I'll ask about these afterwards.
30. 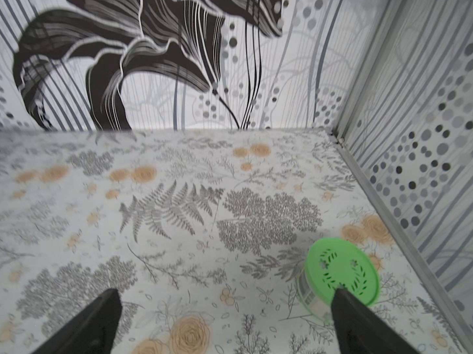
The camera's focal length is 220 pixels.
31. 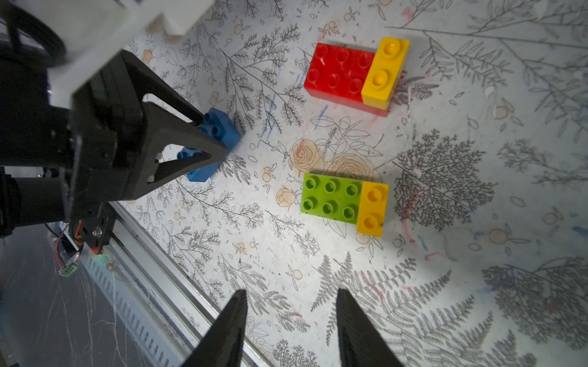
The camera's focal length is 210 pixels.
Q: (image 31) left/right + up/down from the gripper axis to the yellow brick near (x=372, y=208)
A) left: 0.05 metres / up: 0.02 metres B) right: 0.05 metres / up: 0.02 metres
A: B
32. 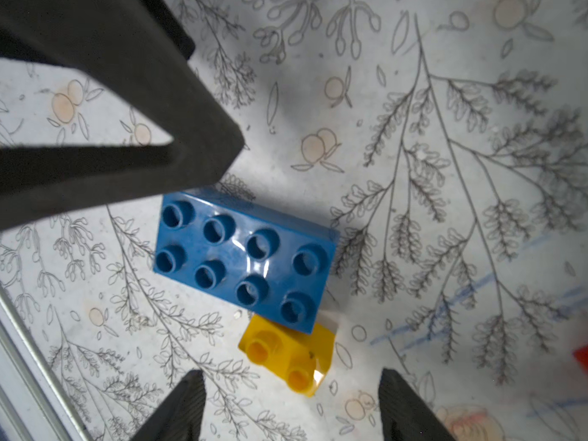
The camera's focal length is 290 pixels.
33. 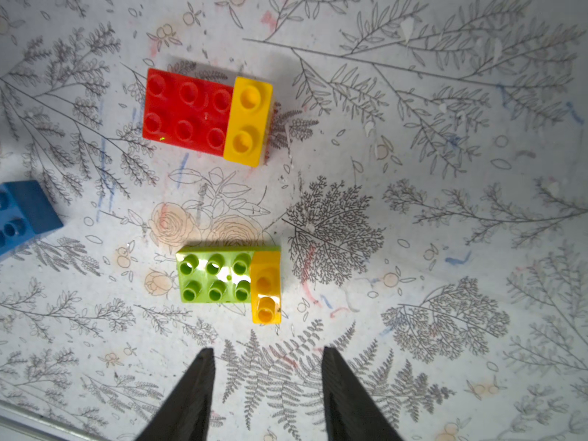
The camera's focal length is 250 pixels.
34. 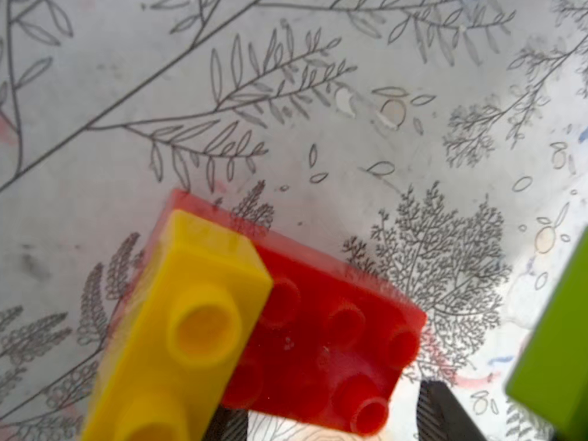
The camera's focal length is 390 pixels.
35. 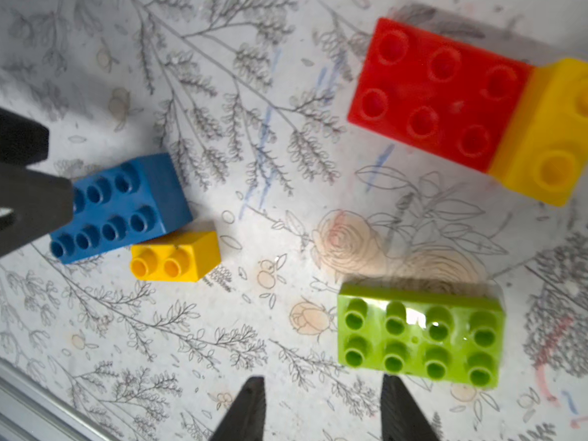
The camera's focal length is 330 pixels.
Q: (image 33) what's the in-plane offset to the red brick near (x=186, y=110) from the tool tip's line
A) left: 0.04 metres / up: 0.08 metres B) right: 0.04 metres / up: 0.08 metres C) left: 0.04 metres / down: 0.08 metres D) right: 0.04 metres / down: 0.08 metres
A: A
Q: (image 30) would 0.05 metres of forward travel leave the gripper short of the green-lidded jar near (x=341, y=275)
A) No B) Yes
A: B
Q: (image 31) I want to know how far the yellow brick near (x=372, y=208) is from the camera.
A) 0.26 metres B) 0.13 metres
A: B
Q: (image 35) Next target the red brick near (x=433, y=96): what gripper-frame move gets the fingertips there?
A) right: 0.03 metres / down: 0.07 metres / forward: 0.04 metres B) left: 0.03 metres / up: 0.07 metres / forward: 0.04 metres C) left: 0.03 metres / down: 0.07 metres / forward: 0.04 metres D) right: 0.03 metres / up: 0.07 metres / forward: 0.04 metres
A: D
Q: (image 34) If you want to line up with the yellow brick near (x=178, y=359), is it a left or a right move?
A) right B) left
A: B
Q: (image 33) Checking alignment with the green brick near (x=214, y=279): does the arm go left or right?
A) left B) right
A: A
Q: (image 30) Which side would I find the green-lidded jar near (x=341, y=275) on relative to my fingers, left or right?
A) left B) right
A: B
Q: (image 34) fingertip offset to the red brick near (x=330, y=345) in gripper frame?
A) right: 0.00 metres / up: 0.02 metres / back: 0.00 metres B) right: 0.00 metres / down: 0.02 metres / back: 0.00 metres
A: A
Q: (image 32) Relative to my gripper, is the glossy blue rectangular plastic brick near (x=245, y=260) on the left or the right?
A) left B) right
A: A
